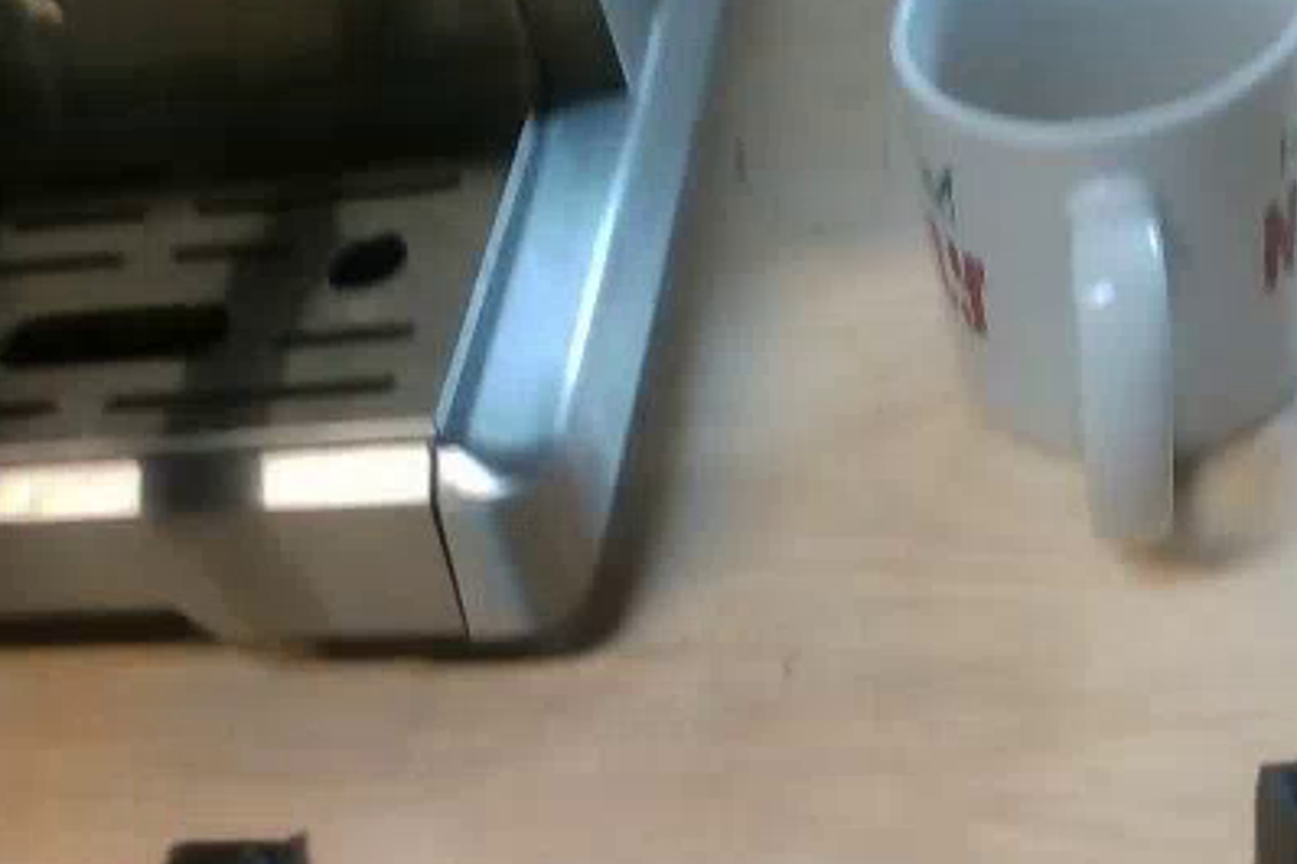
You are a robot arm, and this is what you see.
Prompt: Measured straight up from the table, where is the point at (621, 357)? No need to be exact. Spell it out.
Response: Three centimetres.

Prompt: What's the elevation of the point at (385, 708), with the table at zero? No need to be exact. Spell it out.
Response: Zero centimetres.

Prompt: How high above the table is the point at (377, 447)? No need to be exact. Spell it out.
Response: Six centimetres.

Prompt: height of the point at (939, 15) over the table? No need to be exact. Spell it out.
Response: Eight centimetres.

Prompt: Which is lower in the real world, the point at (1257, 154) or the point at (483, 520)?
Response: The point at (483, 520).

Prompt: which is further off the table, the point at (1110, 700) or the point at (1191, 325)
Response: The point at (1191, 325).

